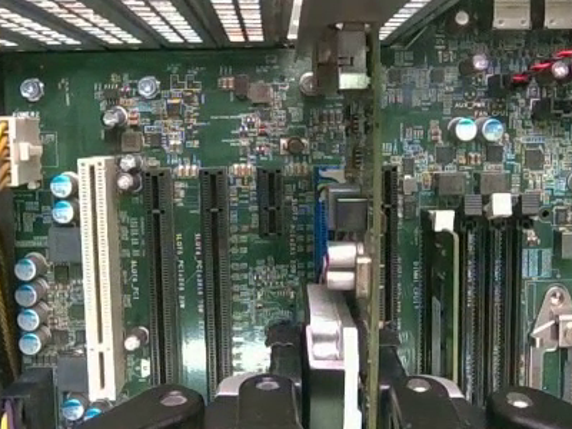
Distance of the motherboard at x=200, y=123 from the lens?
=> about 8.0 in
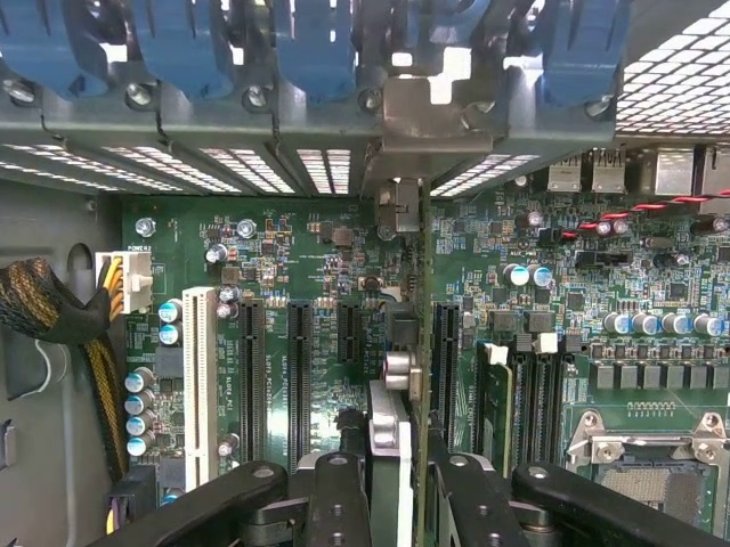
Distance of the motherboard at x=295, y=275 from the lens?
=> about 7.4 in
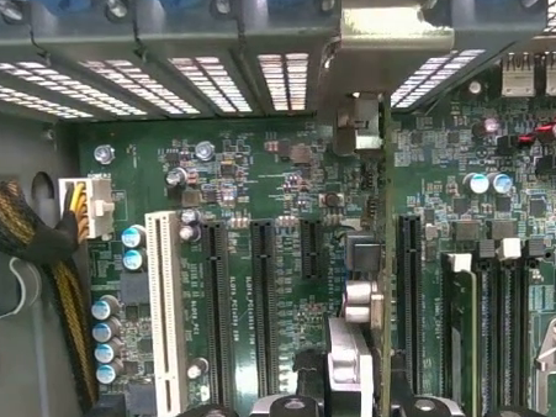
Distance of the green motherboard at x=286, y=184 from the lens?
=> about 8.1 in
